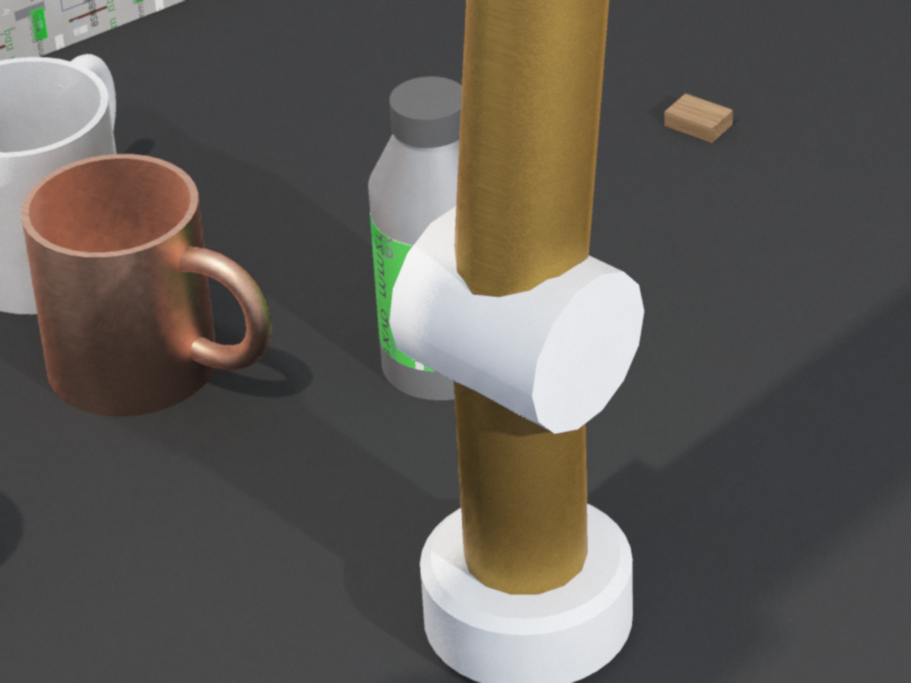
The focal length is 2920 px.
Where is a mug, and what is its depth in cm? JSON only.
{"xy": [132, 299], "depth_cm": 114.4}
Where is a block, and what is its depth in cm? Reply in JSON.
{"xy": [698, 117], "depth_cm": 131.4}
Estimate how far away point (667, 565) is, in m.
1.096
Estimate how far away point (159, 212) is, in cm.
119.5
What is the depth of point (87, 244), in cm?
120.4
